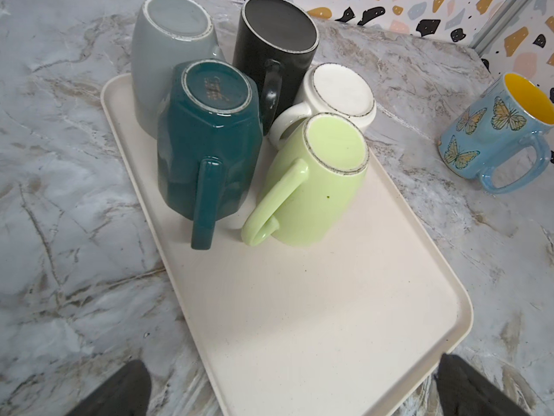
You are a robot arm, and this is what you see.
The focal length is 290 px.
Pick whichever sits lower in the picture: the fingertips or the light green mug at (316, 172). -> The fingertips
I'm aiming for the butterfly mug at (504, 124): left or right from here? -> Right
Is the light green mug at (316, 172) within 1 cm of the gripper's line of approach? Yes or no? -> No
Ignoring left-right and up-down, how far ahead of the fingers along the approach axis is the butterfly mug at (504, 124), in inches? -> 11.6 in
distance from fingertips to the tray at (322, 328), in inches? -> 6.9 in
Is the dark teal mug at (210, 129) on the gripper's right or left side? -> Left
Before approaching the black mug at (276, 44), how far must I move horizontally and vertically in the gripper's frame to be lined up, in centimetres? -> Left: 1.7 cm, then up: 9.3 cm
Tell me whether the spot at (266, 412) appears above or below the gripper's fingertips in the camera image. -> Below
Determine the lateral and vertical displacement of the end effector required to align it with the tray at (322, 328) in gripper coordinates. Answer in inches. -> Right: 0.9 in, then down: 4.7 in
